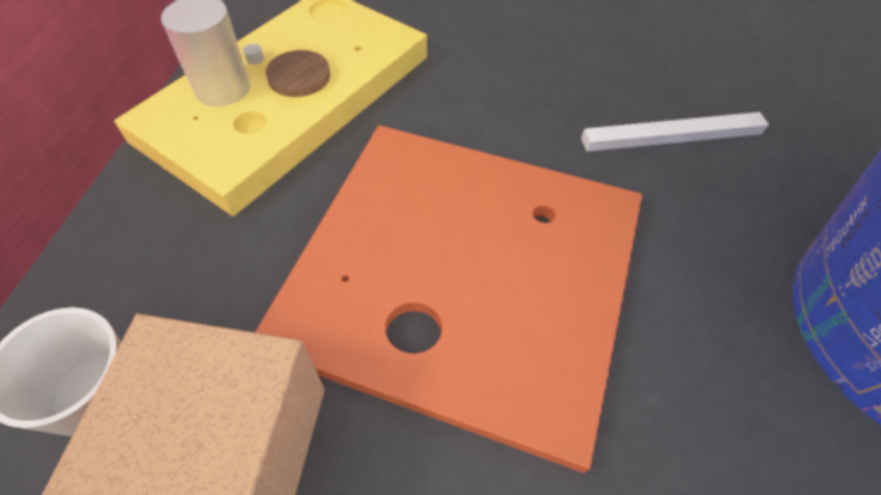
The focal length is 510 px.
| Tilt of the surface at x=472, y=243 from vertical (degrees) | 90 |
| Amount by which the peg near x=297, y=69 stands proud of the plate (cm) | 0.6 |
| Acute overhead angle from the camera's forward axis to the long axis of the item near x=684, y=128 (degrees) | 78 |
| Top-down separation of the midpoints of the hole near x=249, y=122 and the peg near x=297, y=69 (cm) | 5.3 |
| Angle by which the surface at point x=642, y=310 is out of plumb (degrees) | 90 |
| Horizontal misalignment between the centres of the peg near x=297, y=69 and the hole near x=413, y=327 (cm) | 20.6 |
